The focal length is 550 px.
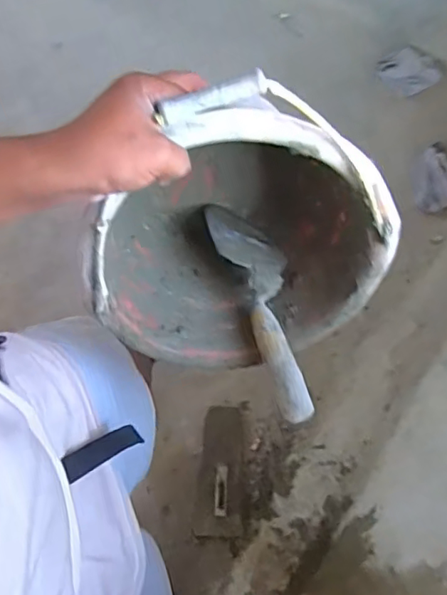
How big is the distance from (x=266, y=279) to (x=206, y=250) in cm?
13.1

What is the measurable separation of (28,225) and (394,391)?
3.272ft

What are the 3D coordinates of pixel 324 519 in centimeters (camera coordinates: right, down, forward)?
(22.6, 49.8, 127.1)

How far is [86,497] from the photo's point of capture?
1.691 feet

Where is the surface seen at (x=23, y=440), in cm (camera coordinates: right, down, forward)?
(-14.9, 10.7, 41.3)

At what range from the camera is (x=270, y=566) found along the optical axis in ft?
4.150

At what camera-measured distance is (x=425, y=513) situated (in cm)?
92.8

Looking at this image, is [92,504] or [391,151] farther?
[391,151]

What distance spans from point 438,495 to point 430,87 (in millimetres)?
1189

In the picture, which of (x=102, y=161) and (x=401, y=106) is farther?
(x=401, y=106)

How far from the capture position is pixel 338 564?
3.954ft

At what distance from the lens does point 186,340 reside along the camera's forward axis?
0.595 metres

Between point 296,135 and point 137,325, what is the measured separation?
0.248 metres

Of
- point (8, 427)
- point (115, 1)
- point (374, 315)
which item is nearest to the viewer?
point (8, 427)

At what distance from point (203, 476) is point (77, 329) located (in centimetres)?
73.9

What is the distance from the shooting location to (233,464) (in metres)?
1.342

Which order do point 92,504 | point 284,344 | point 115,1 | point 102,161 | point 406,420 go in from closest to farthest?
point 102,161, point 92,504, point 284,344, point 406,420, point 115,1

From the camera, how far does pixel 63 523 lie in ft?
1.373

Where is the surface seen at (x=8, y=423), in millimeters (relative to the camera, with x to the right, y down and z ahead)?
(-161, 94, 414)

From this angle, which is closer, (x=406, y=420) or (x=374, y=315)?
(x=406, y=420)

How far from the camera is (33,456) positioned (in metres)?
0.410

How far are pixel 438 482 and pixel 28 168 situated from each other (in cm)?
85.7

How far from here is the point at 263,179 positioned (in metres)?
0.661
